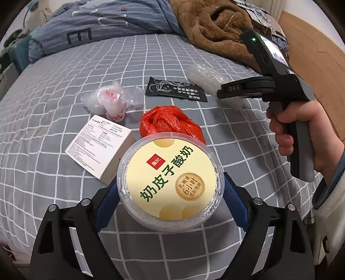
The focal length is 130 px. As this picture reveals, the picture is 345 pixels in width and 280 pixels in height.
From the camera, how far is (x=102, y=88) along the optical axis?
6.45 inches

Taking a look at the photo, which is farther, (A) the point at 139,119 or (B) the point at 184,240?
(A) the point at 139,119

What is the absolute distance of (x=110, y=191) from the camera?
8.4cm

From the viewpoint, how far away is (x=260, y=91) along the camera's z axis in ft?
0.390

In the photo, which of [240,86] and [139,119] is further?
[139,119]

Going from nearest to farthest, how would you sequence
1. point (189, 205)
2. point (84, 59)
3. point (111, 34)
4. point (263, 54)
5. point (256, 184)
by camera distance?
point (189, 205), point (263, 54), point (256, 184), point (84, 59), point (111, 34)

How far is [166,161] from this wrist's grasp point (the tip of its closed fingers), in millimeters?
32

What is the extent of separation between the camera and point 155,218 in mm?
79

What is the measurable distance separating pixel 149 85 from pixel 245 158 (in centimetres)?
22.5

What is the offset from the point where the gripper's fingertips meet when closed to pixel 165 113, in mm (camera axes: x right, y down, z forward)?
(-6, -66, 18)

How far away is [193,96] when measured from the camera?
24.8 cm

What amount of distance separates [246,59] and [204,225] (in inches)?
22.49

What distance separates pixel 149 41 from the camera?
0.459 meters

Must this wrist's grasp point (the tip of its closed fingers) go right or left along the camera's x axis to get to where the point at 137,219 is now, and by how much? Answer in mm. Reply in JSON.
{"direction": "left", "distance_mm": 24}

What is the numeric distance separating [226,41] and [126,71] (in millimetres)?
450

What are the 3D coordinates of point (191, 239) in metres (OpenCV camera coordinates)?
(0.023, 0.113, 0.122)

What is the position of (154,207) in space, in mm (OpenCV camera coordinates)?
(-12, 46, 83)

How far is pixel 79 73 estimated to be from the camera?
0.910 feet

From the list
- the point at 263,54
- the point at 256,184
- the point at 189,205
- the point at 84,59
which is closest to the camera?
the point at 189,205

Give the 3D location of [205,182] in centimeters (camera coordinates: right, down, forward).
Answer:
(2.7, 3.2, 9.7)

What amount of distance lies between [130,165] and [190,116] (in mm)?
153

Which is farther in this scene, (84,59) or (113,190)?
(84,59)

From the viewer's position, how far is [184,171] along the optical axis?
101 mm

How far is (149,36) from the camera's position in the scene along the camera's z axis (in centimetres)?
50.0

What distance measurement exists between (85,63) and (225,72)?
1.513 feet

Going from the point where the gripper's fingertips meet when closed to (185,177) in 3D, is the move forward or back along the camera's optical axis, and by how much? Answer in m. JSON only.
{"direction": "back", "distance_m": 0.032}

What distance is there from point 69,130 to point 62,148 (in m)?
0.036
